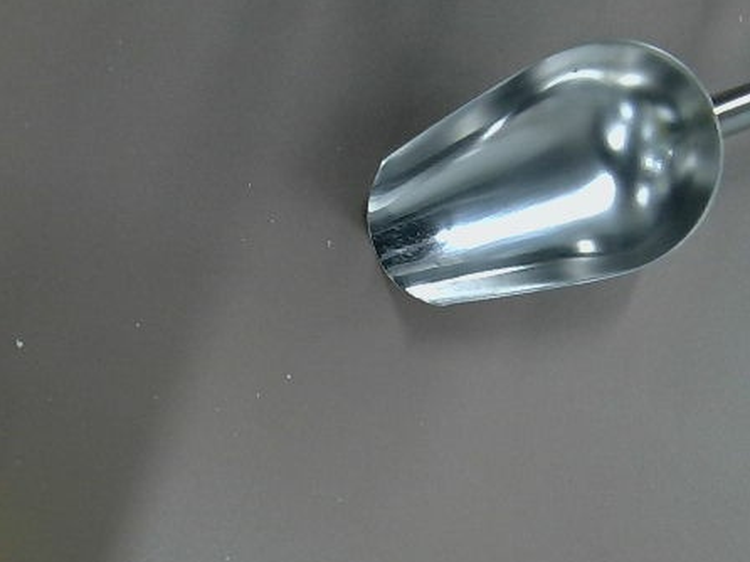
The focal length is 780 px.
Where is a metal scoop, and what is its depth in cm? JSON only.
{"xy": [552, 170], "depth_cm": 33.2}
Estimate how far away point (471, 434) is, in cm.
35.7
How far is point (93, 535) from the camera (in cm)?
34.2
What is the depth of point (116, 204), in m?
0.338
